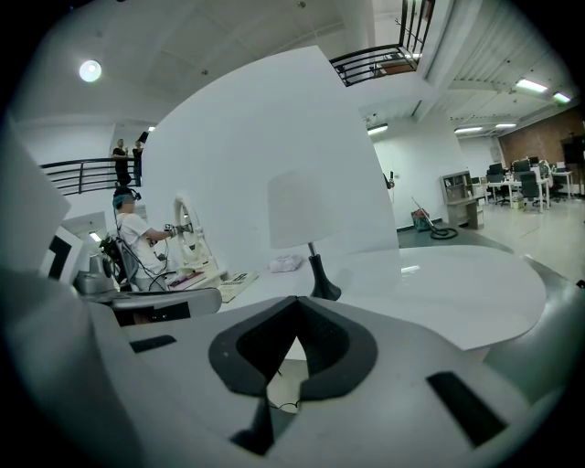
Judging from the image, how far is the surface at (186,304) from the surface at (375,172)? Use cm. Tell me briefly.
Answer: 70.3 centimeters
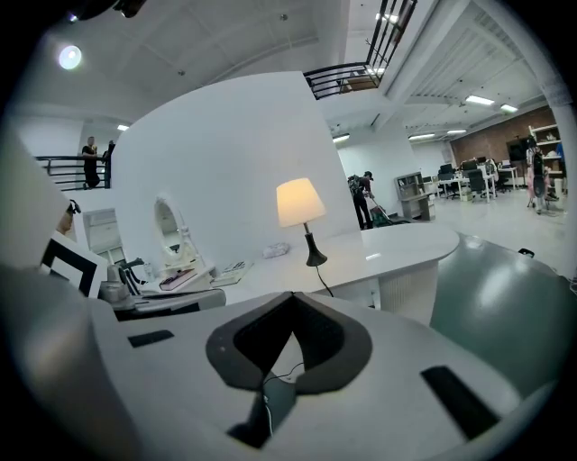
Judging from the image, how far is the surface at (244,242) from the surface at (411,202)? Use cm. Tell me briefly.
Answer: 381.0 centimeters
